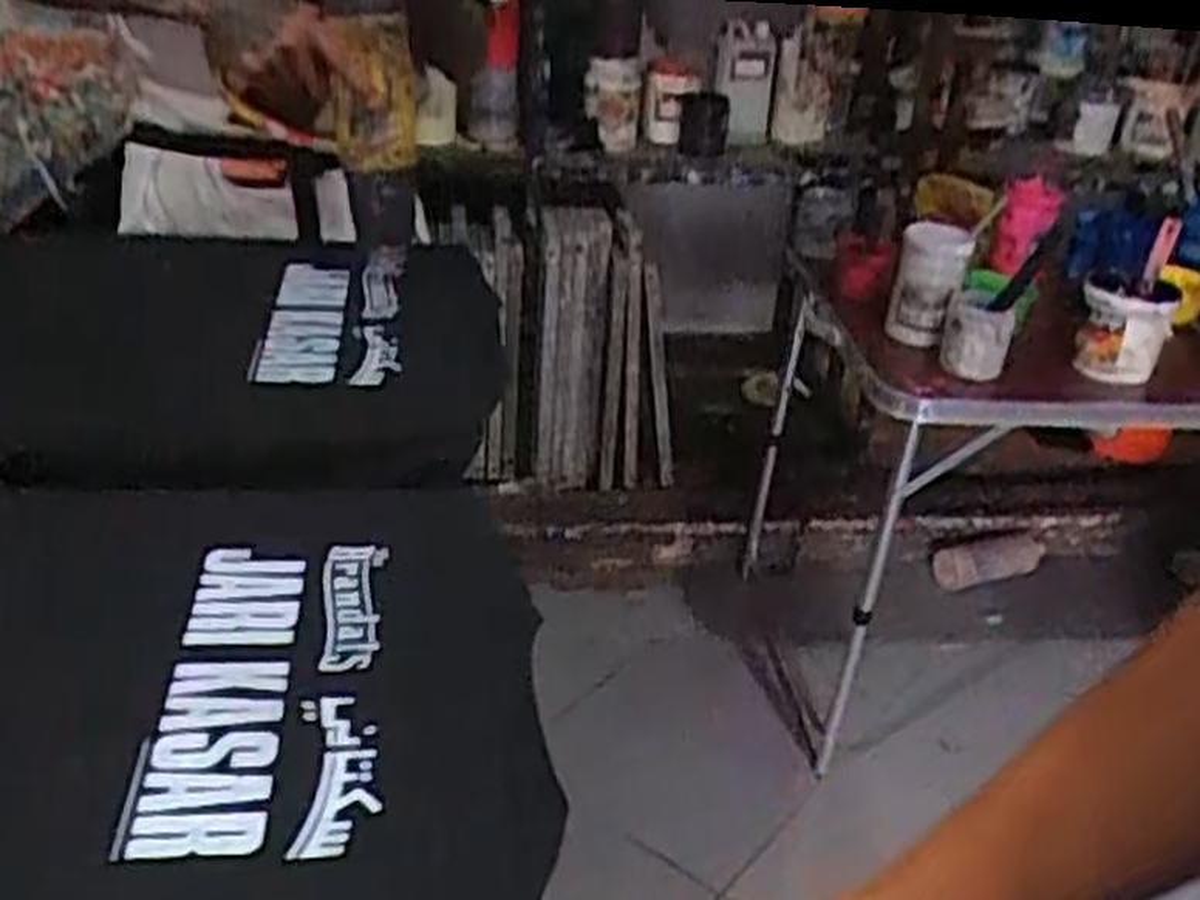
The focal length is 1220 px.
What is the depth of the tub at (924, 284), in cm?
172.4
